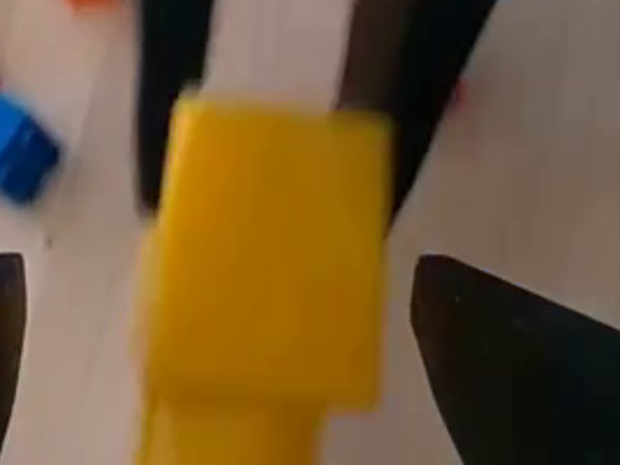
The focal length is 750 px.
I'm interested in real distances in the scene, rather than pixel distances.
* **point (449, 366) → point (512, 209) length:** 17 centimeters
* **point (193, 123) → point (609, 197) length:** 20 centimeters
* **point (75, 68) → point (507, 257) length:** 18 centimeters
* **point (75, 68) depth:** 29 centimeters
